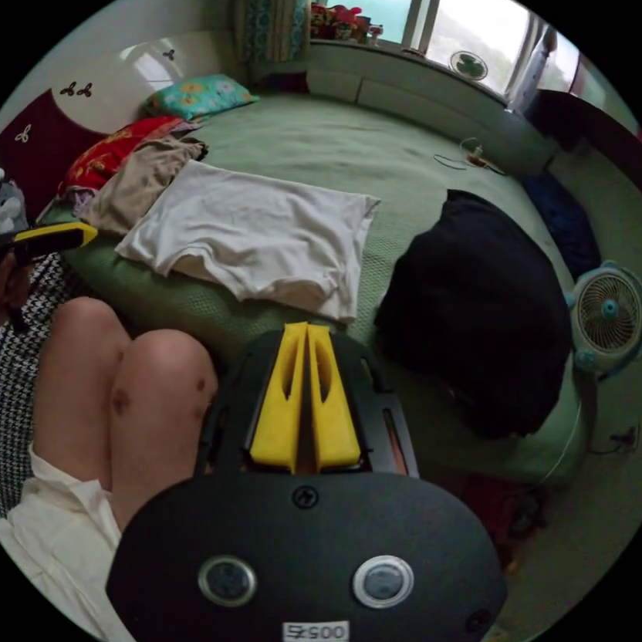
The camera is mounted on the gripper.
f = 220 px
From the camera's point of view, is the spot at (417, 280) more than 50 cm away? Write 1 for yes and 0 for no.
0
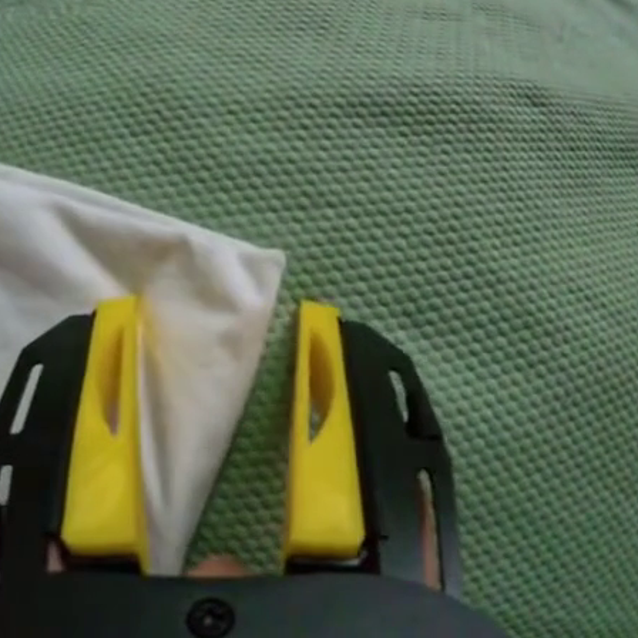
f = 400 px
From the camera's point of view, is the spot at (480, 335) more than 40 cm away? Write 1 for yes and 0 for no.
0
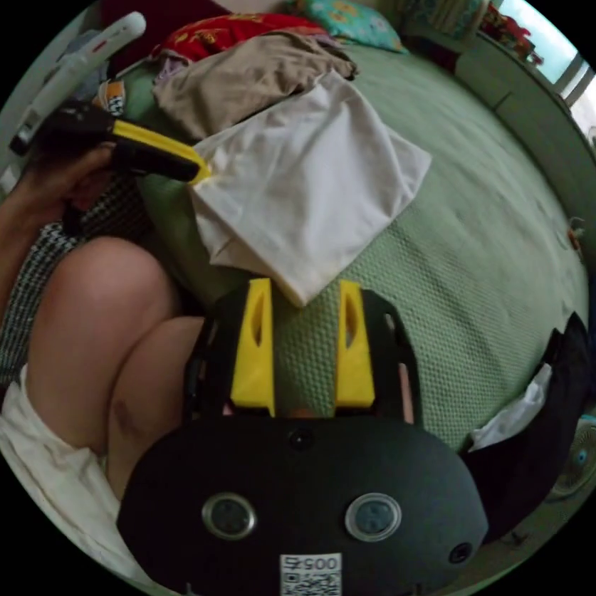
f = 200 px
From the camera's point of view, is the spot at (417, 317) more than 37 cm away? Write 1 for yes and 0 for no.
0
